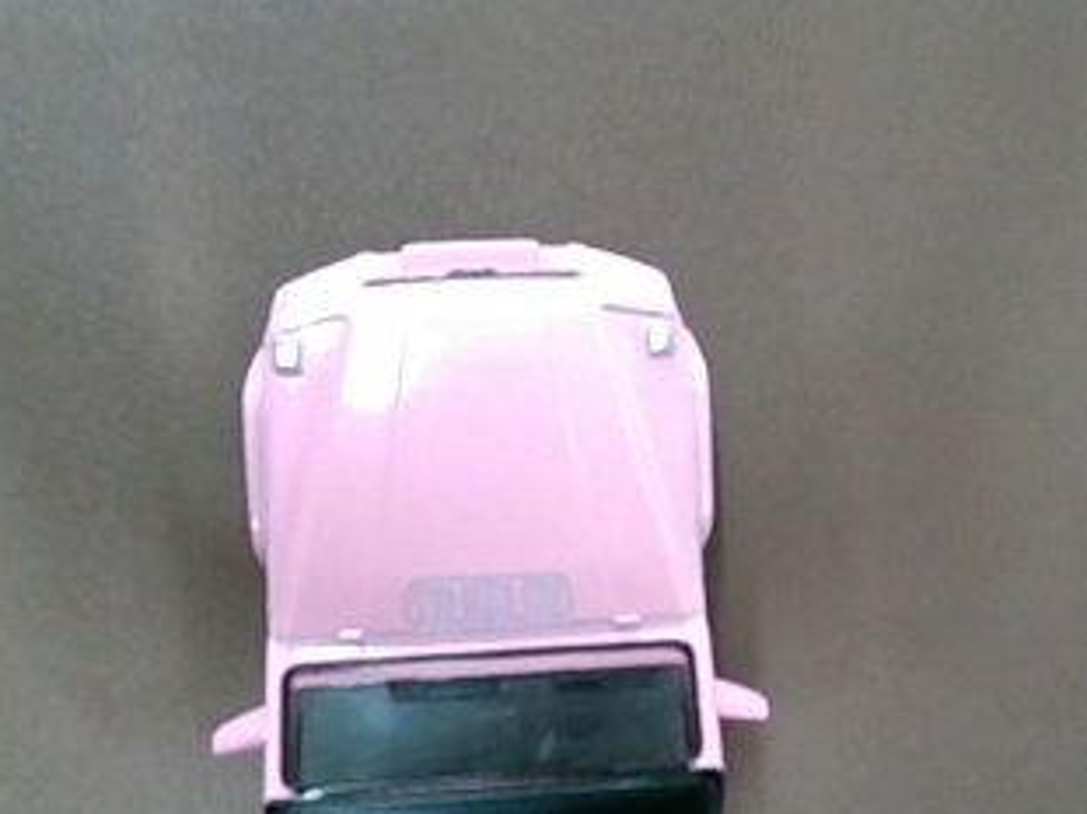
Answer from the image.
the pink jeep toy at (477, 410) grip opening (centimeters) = 4.9
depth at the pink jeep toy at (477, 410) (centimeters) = 14.1
